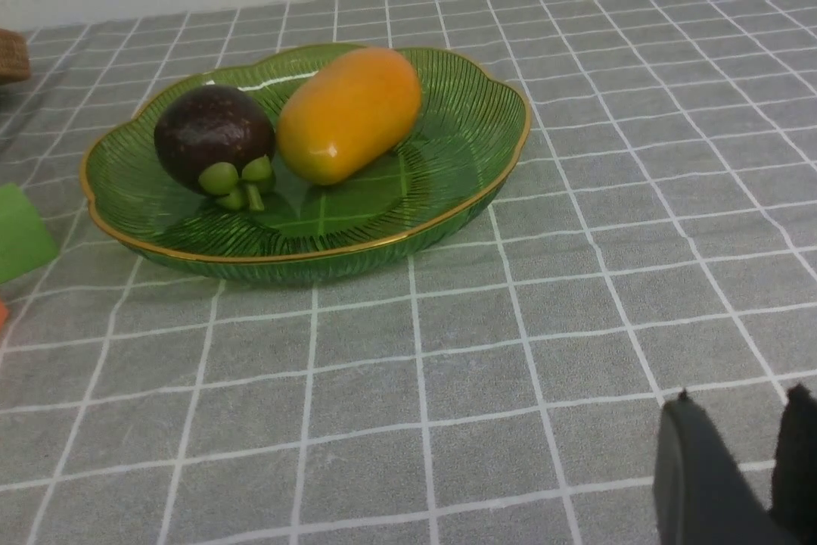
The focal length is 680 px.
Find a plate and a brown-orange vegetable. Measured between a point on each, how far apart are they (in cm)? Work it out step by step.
Plate: at (331, 232), depth ≈ 38.0 cm
Brown-orange vegetable: at (348, 116), depth ≈ 38.6 cm
Gap in the image plane ≈ 6.6 cm
Depth gap = 38.6 - 38.0 = 0.6 cm
Distance = √(gap in the image plane² + depth gap²) = √(6.6² + 0.6²) = 6.6 cm
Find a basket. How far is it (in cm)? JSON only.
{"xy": [1, 61], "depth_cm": 47.7}
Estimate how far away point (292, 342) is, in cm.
31.7
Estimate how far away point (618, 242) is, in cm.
35.9
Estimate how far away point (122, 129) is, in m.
0.409
